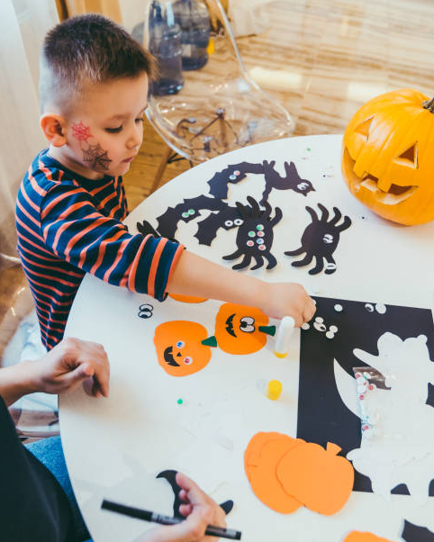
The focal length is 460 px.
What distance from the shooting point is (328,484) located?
58 centimetres

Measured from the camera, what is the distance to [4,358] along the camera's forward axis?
1.06 metres

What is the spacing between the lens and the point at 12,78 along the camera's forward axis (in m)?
1.45

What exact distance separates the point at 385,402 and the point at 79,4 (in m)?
1.72

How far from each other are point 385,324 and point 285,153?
1.61 feet

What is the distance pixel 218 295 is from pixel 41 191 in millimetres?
343

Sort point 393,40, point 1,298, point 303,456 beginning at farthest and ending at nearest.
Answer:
point 393,40
point 1,298
point 303,456

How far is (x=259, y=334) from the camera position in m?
0.73

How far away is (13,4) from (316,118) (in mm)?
1495

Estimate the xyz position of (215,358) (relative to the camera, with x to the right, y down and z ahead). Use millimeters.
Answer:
(-2, 133, 692)

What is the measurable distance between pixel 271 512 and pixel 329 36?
10.3ft

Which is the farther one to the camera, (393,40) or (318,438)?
(393,40)

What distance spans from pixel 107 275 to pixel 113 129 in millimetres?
248

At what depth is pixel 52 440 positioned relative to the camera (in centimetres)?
83

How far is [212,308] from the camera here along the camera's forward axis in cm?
76

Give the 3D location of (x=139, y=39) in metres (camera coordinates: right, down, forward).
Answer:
(-0.40, -1.19, 2.35)

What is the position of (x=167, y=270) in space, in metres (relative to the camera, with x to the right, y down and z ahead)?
(-0.08, 0.00, 0.72)

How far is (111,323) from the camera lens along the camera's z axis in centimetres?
72

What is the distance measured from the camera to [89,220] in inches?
28.9

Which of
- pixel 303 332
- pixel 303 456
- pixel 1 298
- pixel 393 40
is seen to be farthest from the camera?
pixel 393 40

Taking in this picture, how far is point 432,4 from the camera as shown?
3.51 m

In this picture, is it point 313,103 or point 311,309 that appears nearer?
point 311,309

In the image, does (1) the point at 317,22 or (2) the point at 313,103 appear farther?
(1) the point at 317,22
